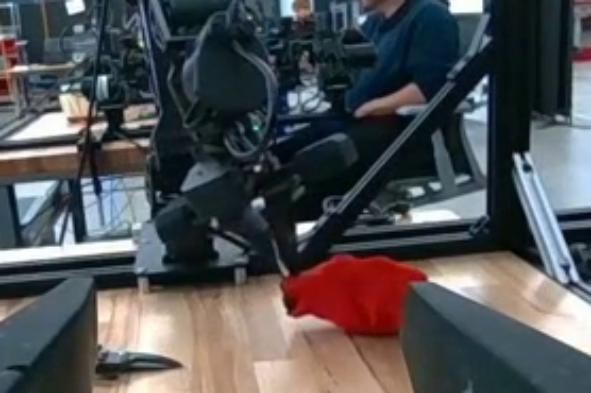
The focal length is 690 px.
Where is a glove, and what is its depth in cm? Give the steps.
Pixel: (349, 292)
Endpoints: (351, 332), (356, 258)
Span in pixels = √((356 - 351)² + (332 - 258)²) = 74 px
Actual span ≈ 6.8 cm
Distance from the camera = focal length × actual span / span in pixels = 690 × 6.8 / 74 = 63.4 cm
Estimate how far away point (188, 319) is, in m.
0.688
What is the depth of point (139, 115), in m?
2.002
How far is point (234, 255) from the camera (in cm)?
78.7
